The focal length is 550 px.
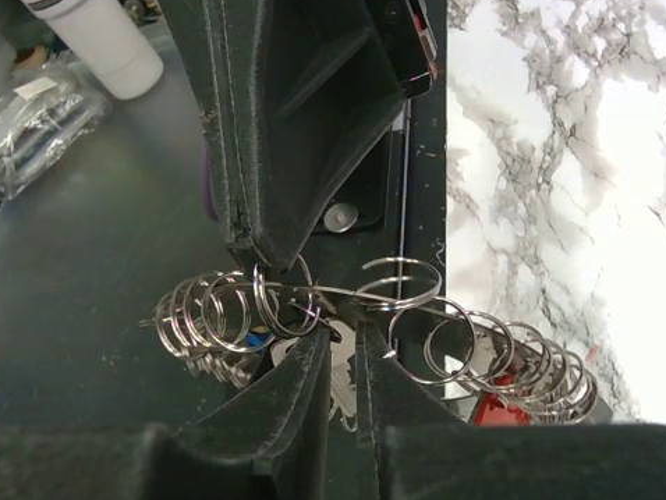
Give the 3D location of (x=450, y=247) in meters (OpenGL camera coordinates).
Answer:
(0.088, 0.002, -0.404)

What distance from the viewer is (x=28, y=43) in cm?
265.4

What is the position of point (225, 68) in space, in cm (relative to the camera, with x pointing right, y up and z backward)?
(-2.5, 4.2, -12.8)

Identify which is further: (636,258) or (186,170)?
(186,170)

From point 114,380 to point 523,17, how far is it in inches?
19.51

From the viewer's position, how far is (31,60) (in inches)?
99.54

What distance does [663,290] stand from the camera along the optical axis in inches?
12.81

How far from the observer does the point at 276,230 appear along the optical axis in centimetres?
12.2

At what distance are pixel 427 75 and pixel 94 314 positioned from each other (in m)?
0.436

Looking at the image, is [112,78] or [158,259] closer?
[158,259]

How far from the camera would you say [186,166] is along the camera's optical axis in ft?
1.923

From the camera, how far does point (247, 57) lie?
125 mm

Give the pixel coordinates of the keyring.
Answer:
(376, 308)

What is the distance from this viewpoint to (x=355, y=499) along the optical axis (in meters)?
0.329

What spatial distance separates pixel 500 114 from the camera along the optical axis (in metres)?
0.460

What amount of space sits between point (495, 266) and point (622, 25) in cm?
26.3

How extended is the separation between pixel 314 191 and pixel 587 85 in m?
0.391

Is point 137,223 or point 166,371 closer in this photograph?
point 166,371
